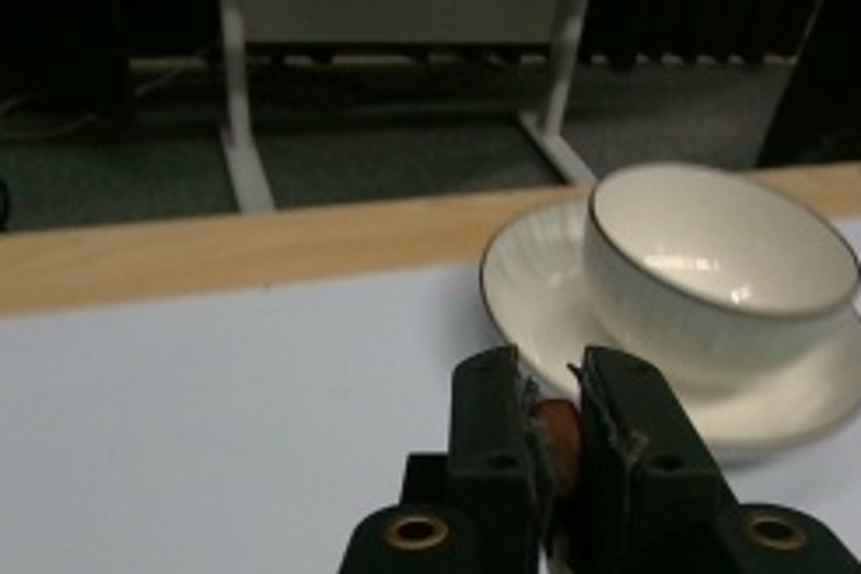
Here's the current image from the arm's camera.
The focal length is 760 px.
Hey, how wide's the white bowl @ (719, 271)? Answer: 110 millimeters
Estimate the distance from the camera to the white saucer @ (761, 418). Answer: 322 millimeters
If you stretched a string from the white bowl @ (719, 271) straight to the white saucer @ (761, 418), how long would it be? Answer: 76 millimeters
